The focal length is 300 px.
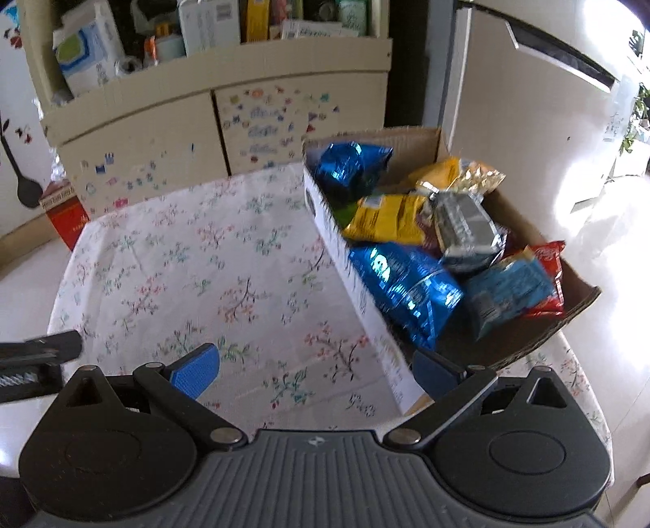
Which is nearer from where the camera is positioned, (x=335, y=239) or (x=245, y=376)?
(x=245, y=376)

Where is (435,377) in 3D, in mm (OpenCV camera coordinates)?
(44, 37, 102)

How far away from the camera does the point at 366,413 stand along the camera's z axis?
212 millimetres

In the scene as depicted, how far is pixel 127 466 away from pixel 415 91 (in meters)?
0.590

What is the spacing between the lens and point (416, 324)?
7.06 inches

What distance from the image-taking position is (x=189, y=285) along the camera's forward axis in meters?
0.302

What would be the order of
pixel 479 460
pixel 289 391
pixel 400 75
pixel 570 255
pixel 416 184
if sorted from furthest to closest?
pixel 570 255 → pixel 400 75 → pixel 416 184 → pixel 289 391 → pixel 479 460

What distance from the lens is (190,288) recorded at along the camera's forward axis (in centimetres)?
29.9

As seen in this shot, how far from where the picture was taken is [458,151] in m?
0.414

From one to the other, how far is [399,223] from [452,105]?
0.287 m

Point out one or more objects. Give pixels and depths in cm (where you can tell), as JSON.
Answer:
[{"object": "yellow bag", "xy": [385, 216], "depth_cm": 24.1}, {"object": "silver bag", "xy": [465, 226], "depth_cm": 23.4}, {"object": "floral cloth", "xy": [204, 265], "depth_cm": 32.1}, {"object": "cardboard box", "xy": [357, 285]}, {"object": "pale fridge", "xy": [528, 122], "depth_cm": 38.3}, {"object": "red bag", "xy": [548, 265], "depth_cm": 20.0}]

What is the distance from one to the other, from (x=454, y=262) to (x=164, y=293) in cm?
28.5

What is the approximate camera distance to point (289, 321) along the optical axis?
10.58 inches

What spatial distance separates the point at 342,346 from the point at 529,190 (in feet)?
1.917

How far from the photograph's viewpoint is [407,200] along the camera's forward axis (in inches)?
9.76

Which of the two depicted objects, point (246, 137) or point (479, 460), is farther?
point (246, 137)

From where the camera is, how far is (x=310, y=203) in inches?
13.60

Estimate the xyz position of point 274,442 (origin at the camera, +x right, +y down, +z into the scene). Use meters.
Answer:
(-0.008, 0.034, 0.055)
